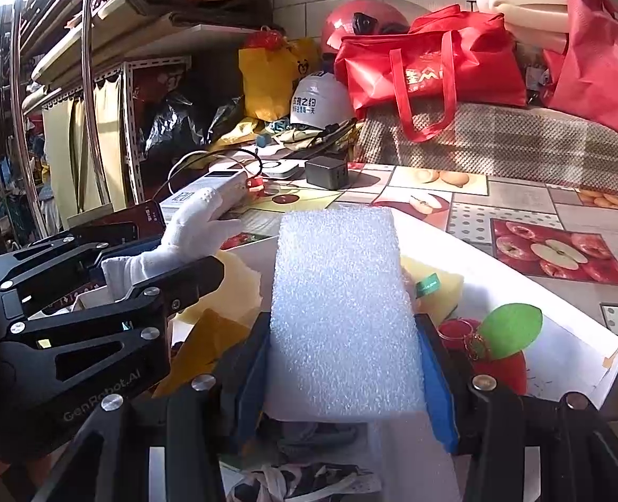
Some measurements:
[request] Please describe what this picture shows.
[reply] A black robotic gripper holds a white foam block above an open white box of assorted items on a fruit-patterned table covering, with bags and helmets in the background.
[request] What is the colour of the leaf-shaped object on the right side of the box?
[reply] Green
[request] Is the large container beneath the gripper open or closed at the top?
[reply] Open
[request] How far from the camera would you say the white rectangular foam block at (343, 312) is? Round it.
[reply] 0.12 m
